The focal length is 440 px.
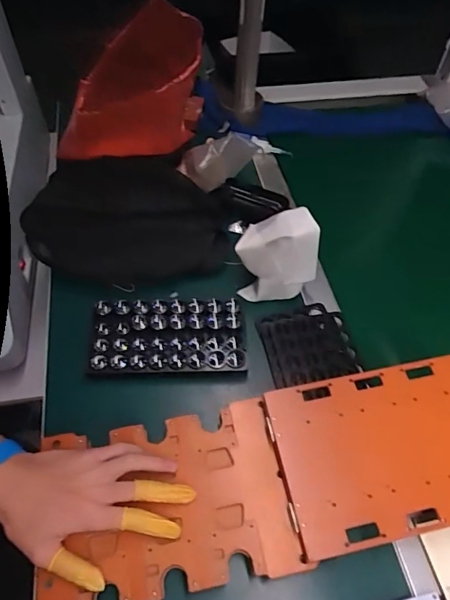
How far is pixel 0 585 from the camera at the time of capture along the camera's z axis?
489 millimetres

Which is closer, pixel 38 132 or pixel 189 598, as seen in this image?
pixel 189 598

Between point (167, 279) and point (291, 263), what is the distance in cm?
17.7

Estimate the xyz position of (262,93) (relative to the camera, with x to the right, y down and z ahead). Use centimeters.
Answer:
(7.7, -41.8, 88.6)

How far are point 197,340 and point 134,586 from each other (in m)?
0.262

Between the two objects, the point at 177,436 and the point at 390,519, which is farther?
the point at 177,436

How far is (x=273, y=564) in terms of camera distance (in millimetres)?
401

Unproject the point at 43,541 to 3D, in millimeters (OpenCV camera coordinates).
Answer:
(-160, 214, 387)

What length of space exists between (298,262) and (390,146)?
47.4 centimetres

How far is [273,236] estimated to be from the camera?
0.536 metres

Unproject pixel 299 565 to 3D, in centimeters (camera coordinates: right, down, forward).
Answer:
(6.8, 24.3, 40.1)

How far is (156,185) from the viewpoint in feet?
2.250

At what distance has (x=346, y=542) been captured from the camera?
0.399 metres

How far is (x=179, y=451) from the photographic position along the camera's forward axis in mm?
458

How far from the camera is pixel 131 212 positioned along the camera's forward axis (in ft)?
2.177

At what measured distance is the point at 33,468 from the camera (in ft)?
1.348

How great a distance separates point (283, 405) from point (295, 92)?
70.7 centimetres

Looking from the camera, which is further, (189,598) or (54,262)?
(54,262)

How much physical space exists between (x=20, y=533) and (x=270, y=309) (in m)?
0.380

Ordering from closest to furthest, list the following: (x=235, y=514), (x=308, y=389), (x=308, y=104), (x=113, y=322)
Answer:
(x=235, y=514) < (x=308, y=389) < (x=113, y=322) < (x=308, y=104)

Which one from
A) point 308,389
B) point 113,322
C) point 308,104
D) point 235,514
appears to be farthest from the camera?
point 308,104

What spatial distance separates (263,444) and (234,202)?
1.261ft

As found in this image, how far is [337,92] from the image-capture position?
3.045 ft
